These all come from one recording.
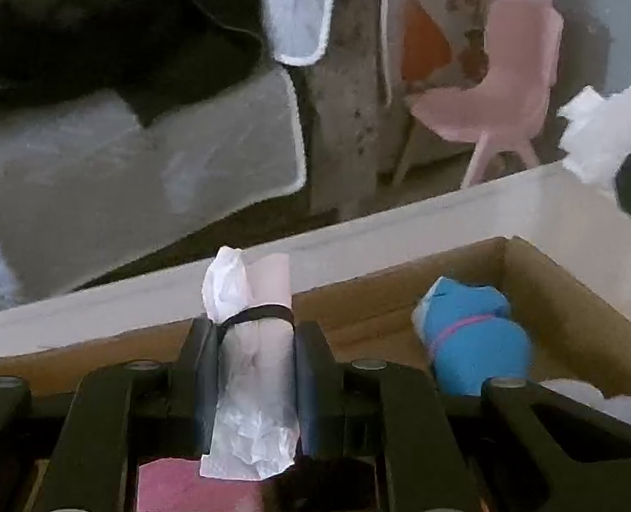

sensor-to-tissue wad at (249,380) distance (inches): 5
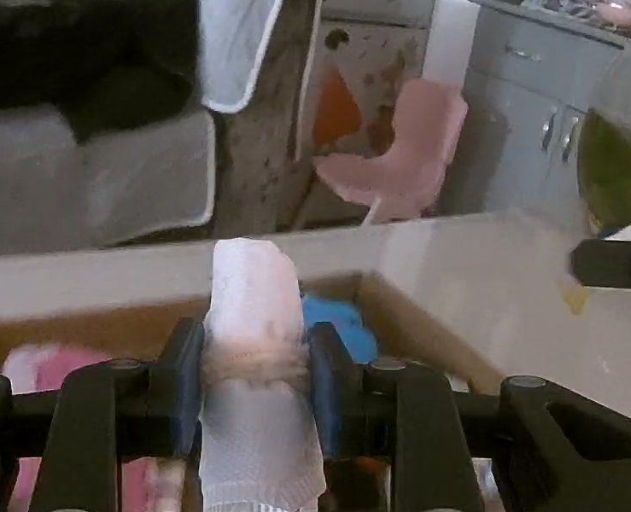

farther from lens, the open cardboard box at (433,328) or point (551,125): point (551,125)
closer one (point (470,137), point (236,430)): point (236,430)
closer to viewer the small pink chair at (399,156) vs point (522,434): point (522,434)
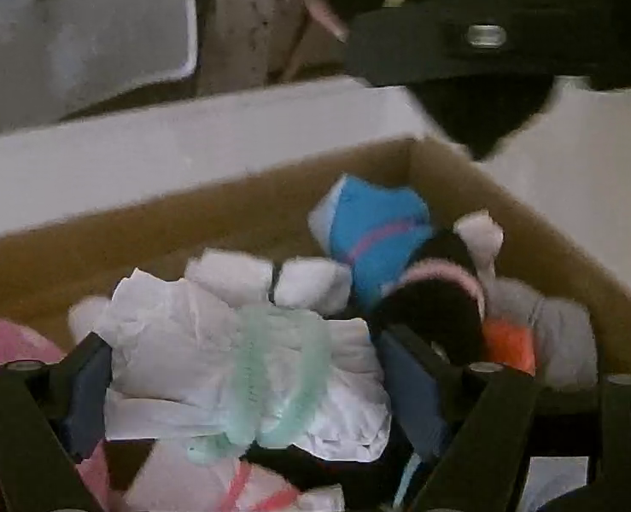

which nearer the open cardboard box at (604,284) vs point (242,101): open cardboard box at (604,284)
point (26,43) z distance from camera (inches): 35
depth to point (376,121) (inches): 18
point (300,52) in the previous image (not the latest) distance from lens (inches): 50
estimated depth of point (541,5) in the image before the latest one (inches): 56
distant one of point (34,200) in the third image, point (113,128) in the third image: point (113,128) in the third image
